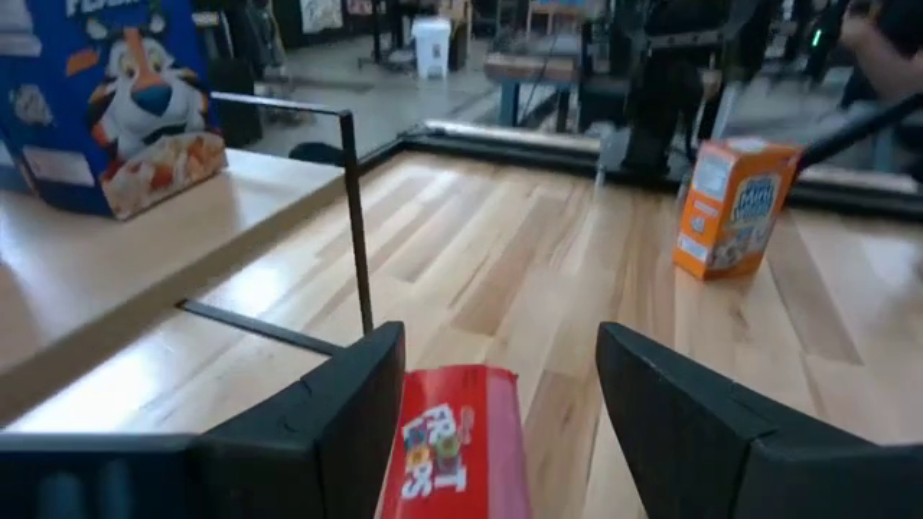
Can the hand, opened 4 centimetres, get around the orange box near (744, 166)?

no

